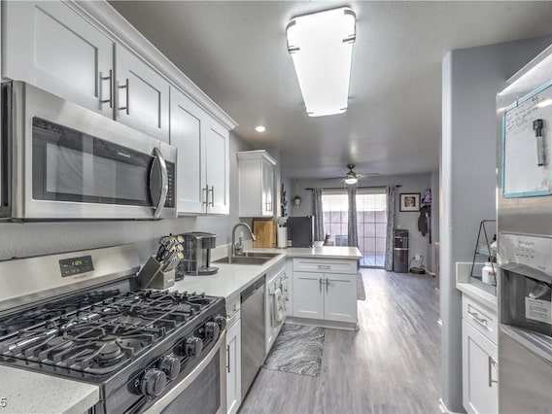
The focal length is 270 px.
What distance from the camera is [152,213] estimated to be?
1.28 meters

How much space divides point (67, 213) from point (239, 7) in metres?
1.23

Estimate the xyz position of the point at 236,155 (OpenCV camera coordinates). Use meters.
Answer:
(-0.51, -0.66, 3.39)

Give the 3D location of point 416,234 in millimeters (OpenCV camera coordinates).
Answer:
(3554, 703, 7034)

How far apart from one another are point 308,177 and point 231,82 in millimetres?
5590

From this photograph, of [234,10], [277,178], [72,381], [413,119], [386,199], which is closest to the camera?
[72,381]

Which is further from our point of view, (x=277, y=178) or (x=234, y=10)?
(x=277, y=178)

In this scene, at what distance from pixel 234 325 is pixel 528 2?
2.32 metres

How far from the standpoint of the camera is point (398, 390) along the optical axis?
2.11m

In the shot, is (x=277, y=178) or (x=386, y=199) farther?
(x=386, y=199)

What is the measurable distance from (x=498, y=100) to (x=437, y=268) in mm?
5123

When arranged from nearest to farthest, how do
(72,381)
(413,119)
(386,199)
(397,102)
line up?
(72,381) → (397,102) → (413,119) → (386,199)

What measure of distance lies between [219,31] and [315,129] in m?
1.99

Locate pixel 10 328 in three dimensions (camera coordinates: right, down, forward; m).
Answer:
(-0.93, 0.42, 0.89)

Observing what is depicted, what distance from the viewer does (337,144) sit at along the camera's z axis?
401cm

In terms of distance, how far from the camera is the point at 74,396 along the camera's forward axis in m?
0.60

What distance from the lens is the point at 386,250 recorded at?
7078mm

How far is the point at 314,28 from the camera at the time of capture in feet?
4.58

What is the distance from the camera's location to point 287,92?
2267mm

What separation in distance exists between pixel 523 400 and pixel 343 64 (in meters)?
1.72

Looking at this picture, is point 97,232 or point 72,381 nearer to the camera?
point 72,381

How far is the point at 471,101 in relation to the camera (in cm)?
179

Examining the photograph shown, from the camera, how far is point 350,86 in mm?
2190
